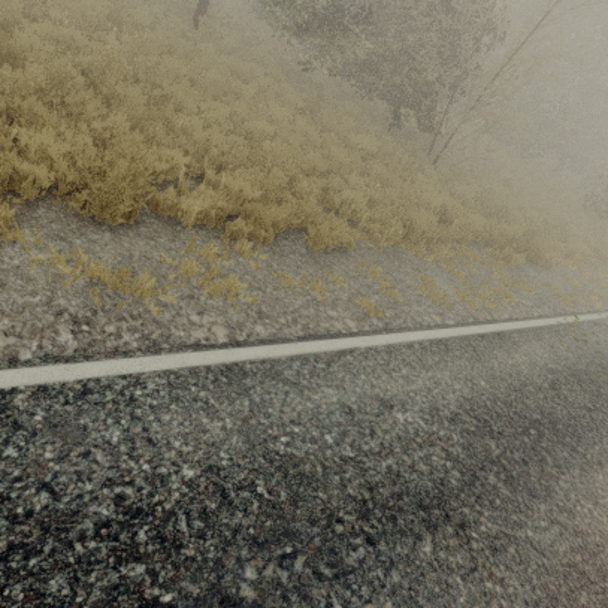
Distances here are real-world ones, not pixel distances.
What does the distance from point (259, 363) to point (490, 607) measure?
259 centimetres

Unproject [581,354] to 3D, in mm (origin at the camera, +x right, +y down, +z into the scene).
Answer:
(5016, 882, 8991)

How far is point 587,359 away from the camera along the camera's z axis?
352 inches

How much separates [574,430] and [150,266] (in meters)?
5.74

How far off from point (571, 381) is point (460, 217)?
16.4ft

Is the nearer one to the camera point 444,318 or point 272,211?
point 272,211

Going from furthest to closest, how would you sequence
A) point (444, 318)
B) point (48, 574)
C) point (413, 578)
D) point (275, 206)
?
point (444, 318), point (275, 206), point (413, 578), point (48, 574)

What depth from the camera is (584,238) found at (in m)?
18.2

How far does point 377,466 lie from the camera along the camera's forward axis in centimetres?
428

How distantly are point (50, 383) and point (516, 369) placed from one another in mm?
6187

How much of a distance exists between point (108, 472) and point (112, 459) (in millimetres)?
100

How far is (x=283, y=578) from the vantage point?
3123 mm

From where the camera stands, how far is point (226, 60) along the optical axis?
1303cm

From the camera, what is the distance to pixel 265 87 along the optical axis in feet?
41.9

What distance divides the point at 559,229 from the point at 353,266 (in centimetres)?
1309

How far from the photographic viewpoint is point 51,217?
4909 millimetres

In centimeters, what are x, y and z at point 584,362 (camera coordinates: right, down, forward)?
(493, 99, 875)

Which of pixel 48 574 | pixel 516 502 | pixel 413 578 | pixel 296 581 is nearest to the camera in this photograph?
pixel 48 574

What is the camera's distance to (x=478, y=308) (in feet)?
27.8

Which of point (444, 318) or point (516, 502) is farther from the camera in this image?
point (444, 318)

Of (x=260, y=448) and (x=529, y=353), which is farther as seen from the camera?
(x=529, y=353)

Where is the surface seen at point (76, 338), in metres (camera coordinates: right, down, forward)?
(-1.90, 0.28, 3.93)

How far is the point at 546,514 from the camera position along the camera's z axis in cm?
490
